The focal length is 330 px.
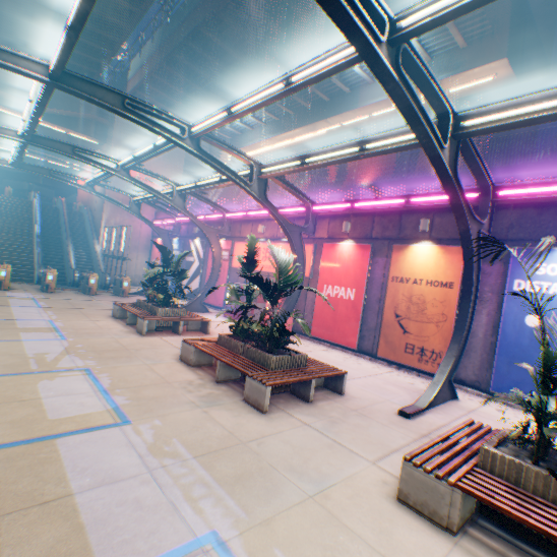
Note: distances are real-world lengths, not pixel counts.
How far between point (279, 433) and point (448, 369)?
524 cm

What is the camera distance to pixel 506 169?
9.76m

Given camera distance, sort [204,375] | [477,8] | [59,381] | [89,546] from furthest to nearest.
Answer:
[204,375] → [59,381] → [477,8] → [89,546]

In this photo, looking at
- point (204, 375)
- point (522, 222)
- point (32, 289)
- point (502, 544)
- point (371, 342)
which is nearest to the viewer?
point (502, 544)

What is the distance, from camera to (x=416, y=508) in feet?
13.2

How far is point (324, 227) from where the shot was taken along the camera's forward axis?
597 inches

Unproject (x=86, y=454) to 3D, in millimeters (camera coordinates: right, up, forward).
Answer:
(-2588, -2402, 4506)

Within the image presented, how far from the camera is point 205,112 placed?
24.4 m

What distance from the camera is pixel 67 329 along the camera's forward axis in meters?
11.3

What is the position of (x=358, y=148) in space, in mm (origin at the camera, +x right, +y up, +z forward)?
(2252, 3605, 9051)

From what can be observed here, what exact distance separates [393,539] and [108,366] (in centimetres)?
718

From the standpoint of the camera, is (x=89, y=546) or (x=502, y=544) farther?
(x=502, y=544)

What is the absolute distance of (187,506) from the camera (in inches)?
147

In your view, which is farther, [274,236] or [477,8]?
[274,236]

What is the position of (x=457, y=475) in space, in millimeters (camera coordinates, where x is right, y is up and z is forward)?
(2253, -2462, 3894)

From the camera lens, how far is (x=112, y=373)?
7.69 m

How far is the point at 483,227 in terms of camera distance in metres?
9.11

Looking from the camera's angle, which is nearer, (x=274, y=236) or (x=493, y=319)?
(x=493, y=319)

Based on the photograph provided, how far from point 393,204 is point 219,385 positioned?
27.7 feet

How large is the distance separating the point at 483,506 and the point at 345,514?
1.94 metres

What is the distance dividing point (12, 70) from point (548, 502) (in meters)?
12.6

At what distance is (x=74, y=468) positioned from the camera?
13.8 feet

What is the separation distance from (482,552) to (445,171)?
6.74 m
